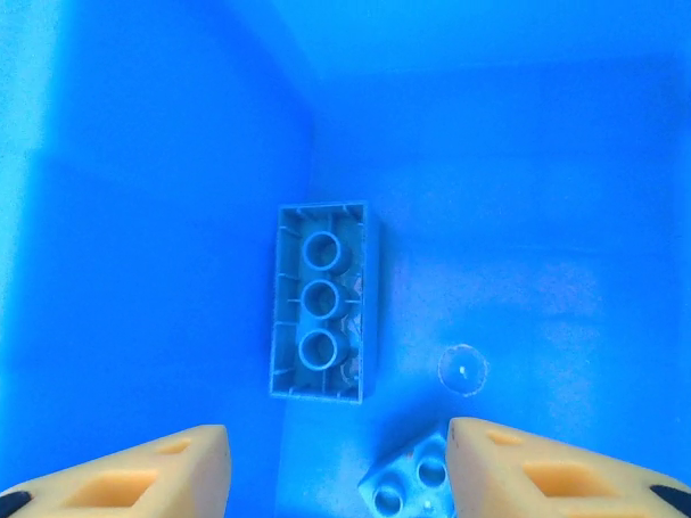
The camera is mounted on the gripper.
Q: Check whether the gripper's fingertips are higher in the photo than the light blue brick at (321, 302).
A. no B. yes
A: A. no
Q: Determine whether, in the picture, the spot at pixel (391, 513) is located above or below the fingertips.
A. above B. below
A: B. below
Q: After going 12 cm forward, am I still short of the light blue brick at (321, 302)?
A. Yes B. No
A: B. No
